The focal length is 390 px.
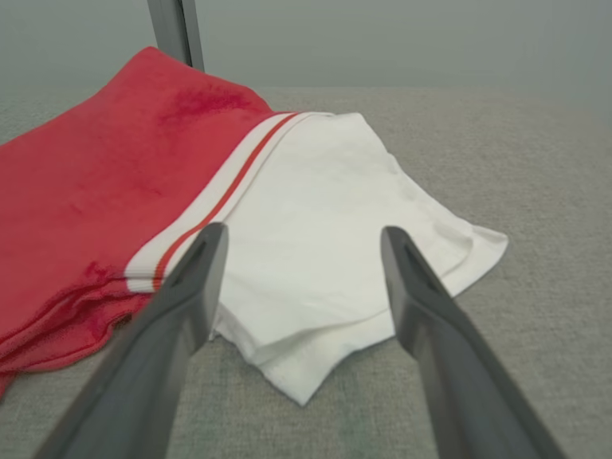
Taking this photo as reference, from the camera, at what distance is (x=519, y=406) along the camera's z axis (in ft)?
0.205

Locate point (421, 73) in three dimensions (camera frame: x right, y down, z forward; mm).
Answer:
(185, -250, 612)

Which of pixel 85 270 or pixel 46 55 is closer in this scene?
pixel 85 270

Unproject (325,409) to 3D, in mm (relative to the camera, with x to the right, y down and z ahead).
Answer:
(7, 63, 139)

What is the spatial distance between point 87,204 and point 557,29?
0.680 metres

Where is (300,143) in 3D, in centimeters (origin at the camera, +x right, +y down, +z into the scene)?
(-0.3, -4.5, 20.1)

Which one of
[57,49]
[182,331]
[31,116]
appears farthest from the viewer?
[57,49]

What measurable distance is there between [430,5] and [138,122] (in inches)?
20.12

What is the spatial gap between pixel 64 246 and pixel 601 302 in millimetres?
238

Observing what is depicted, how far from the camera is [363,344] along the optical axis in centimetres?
14.7

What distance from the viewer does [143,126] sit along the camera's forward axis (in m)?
0.200

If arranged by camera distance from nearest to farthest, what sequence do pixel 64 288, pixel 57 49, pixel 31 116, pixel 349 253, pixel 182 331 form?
pixel 182 331
pixel 64 288
pixel 349 253
pixel 31 116
pixel 57 49

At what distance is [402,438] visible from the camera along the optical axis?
0.133 meters

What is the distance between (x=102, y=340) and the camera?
0.148m

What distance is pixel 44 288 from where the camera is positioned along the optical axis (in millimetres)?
142

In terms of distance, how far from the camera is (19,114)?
290 millimetres

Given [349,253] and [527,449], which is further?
[349,253]

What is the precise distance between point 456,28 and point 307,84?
0.784ft

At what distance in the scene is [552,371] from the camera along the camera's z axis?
152 millimetres

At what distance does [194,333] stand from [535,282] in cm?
16.5

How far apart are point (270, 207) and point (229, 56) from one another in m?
0.494

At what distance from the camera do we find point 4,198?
0.187m

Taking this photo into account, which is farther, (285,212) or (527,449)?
(285,212)
